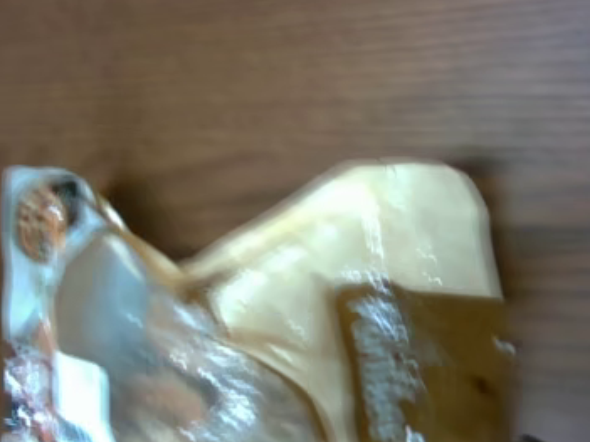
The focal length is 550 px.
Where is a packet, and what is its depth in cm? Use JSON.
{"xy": [330, 316], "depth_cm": 19.6}
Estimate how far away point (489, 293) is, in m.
0.192
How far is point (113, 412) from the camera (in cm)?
22.9
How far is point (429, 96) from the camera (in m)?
0.200
